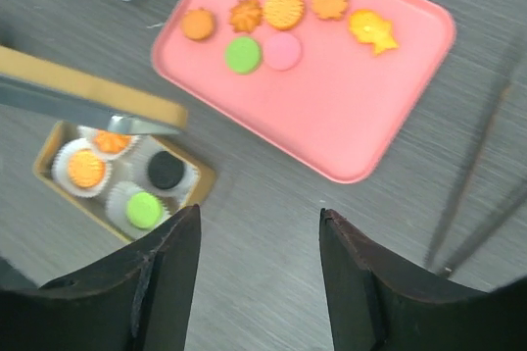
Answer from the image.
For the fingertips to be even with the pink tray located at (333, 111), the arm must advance 0.248m.
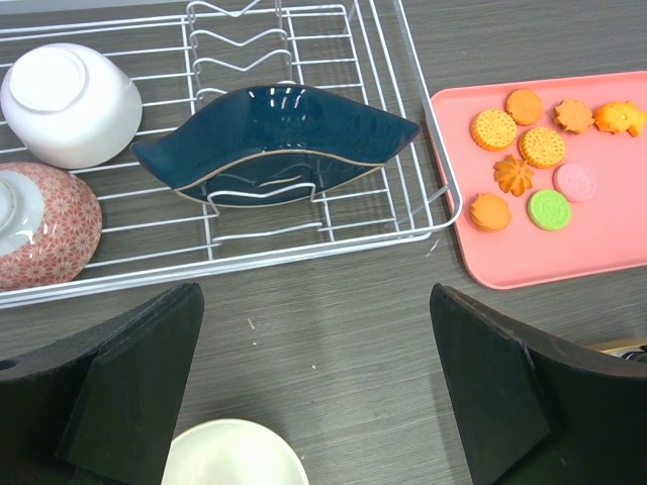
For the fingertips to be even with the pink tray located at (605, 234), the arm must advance 0.183m.
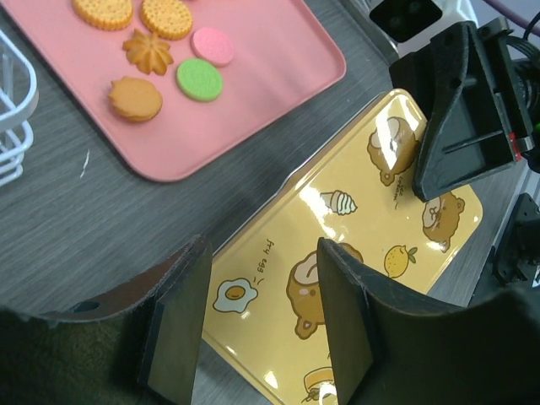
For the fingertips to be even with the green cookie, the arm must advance 0.206m.
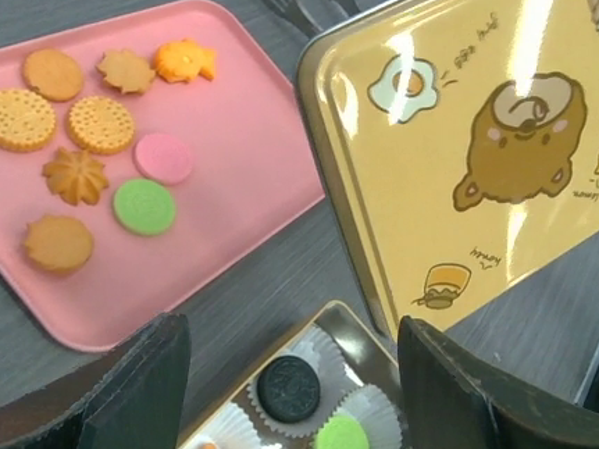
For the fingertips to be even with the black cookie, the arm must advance 0.092m.
